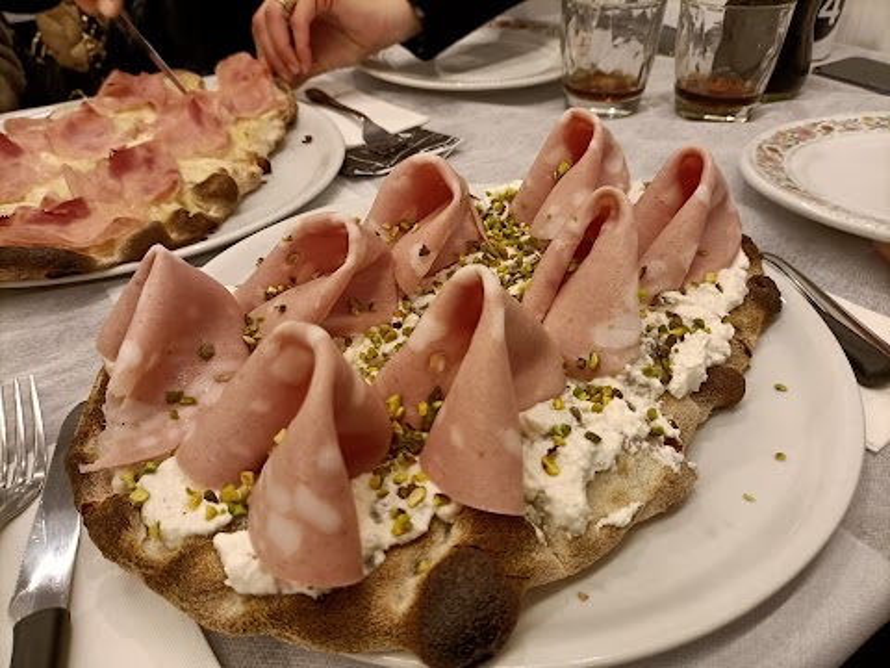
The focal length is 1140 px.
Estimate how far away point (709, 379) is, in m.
0.632
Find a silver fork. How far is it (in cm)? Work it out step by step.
Position in the image: (368, 125)
Edge pixels: (306, 89), (397, 149)
Size in pixels = √((397 - 306)² + (149 - 89)²) = 109 px
Real size ≈ 8.7 cm
Distance = focal length × real size / size in pixels = 1140 × 8.7 / 109 = 91.0 cm
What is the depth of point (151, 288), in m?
0.600
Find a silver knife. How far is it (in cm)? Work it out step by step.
Position in the image: (149, 51)
Edge pixels: (119, 15), (186, 91)
Size in pixels = √((186 - 119)² + (91 - 15)²) = 101 px
Real size ≈ 8.6 cm
Distance = focal length × real size / size in pixels = 1140 × 8.6 / 101 = 97.1 cm
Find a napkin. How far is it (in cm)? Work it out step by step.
Position in the image: (368, 108)
Edge pixels: (297, 93), (423, 123)
Size in pixels = √((423 - 297)² + (123 - 93)²) = 130 px
Real size ≈ 11.0 cm
Distance = focal length × real size / size in pixels = 1140 × 11.0 / 130 = 96.5 cm
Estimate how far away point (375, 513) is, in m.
0.563
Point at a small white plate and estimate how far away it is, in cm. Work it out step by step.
Position in the image: (479, 60)
Edge pixels: (364, 71), (559, 51)
Size in pixels = √((559 - 364)² + (71 - 51)²) = 196 px
Real size ≈ 18.8 cm
Distance = focal length × real size / size in pixels = 1140 × 18.8 / 196 = 109.3 cm
